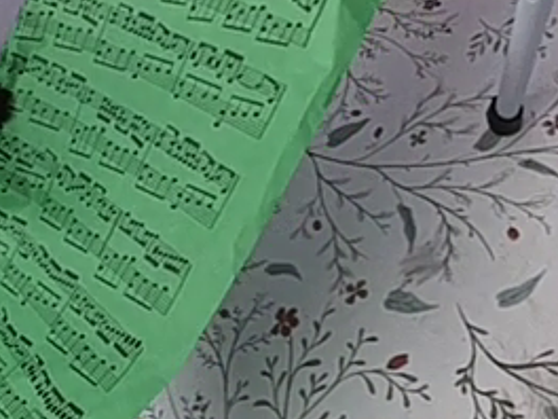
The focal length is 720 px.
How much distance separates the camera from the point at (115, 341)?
Maybe 29.0cm.
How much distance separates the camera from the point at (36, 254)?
Maybe 32.4cm.
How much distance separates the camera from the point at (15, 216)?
Maybe 33.6cm.
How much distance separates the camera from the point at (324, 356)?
Maybe 37.1cm.
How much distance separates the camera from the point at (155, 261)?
Maybe 29.3cm.
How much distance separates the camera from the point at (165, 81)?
Maybe 30.7cm.
